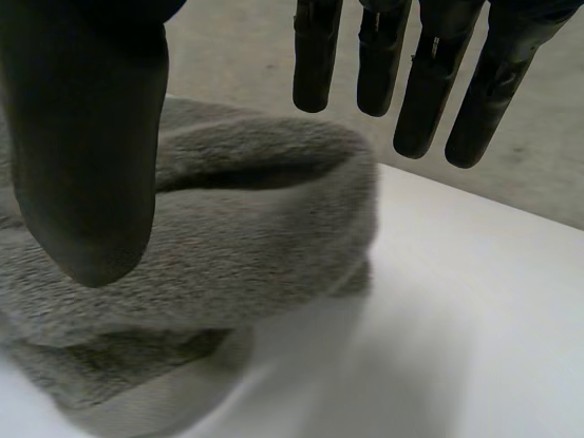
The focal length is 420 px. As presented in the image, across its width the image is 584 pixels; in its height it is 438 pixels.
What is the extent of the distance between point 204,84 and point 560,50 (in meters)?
0.589

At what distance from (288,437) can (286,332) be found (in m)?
0.086

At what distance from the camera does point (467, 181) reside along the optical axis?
0.605 m

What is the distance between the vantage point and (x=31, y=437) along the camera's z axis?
9.41 inches

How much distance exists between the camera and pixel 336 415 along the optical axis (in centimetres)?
26.7

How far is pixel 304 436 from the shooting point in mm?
253

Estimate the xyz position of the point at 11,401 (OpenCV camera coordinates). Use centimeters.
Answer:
(-17.2, 11.2, 25.6)

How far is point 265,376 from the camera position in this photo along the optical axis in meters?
0.289

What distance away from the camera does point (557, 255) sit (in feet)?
1.495

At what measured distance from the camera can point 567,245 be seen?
0.485 m

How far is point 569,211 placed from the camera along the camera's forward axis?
1.793ft

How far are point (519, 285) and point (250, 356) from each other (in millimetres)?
274

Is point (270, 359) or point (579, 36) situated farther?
point (579, 36)

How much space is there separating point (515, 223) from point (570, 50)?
224 millimetres

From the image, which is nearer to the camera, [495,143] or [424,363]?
[424,363]

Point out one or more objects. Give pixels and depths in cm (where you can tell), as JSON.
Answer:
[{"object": "grey towel", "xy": [247, 242]}, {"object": "grey wall", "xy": [575, 178], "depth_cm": 53.4}, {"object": "white table", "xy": [481, 347], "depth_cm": 32.6}]

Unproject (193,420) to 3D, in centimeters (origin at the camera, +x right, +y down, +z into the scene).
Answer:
(-6.1, 12.5, 25.6)

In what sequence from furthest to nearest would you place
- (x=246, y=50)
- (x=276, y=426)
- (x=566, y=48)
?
(x=246, y=50), (x=566, y=48), (x=276, y=426)
